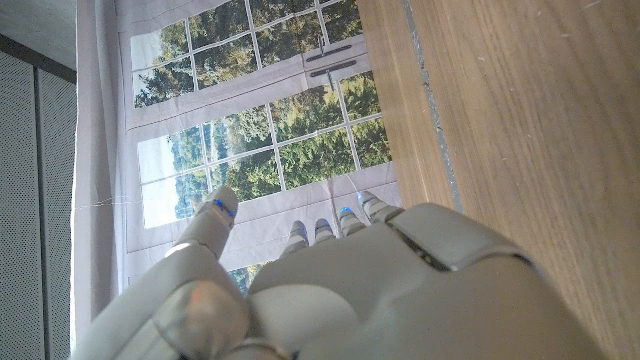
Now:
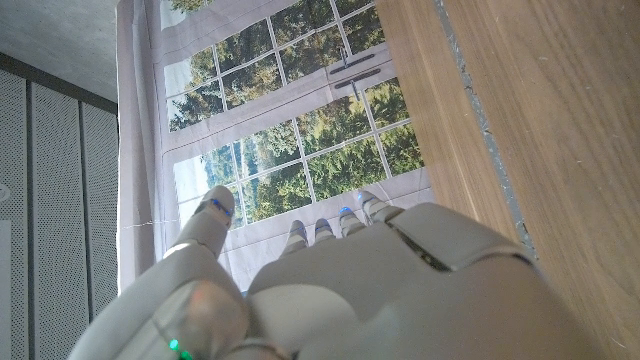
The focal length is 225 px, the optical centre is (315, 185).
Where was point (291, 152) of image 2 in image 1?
[263, 138]
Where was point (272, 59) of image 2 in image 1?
[248, 40]
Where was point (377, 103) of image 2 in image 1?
[351, 95]
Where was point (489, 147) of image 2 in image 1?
[440, 143]
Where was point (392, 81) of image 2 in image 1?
[367, 74]
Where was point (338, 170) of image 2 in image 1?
[309, 159]
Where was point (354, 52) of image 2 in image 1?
[332, 41]
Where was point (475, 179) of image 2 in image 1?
[430, 174]
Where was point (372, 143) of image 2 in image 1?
[344, 135]
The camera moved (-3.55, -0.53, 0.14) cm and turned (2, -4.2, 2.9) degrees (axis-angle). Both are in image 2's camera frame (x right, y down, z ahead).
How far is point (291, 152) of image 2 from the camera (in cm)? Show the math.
In image 1: (263, 138)
Lens distortion: small
With the camera's turn undone = (263, 138) rotated by (-2, 4.2, -2.9) degrees = (278, 149)
Disparity in x = 278 - 291 = -13 px
Pixels from centre = 278 - 315 = -37 px
Depth = (focal length × move right - pixels from centre × move ahead) / disparity = (225 × (-3.55) - (-37) × 0.14) / (-13) = (-798.75 - (-5.18)) / (-13) = -793.57 / (-13) = 61.0 cm
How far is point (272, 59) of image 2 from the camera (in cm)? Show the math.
In image 1: (248, 40)
Lens distortion: small, but non-square pixels can throw off triangulation
Depth ≈ 67.5 cm
